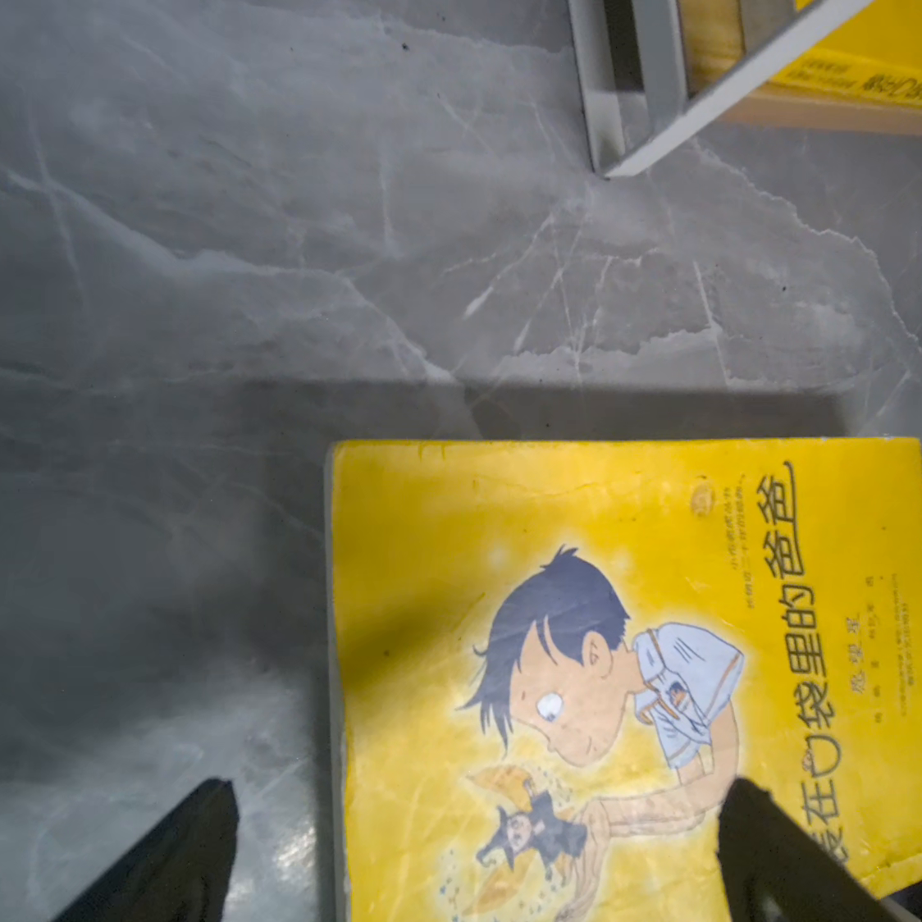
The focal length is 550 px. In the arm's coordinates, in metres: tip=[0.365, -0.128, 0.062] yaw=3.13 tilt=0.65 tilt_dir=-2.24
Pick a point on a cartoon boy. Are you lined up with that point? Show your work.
Cartoon boy: pixel (630, 682)
Where the gripper would land if lowered vertically: (413, 743)
Offset right in the image ~ 0.062 m
Offset up in the image ~ 0.005 m
Image right, in the arm's axes = (cos(yaw), sin(yaw)) = (cos(3.13), sin(3.13)) = (-1.000, 0.012)
Image up, in the arm's axes = (-sin(yaw), cos(yaw)) = (-0.012, -1.000)
Move = offset right * image right + offset up * image up = 0.062 * (-1.000, 0.012) + 0.005 * (-0.012, -1.000) = (-0.062, -0.004) m
Target = tip + move = (0.365, -0.128) + (-0.062, -0.004) = (0.303, -0.132) m
Distance to move = sqrt((-0.062)**2 + (-0.004)**2) = 0.062 m
Lined up (within 0.02 m)? 0.062 >= 0.02, so no
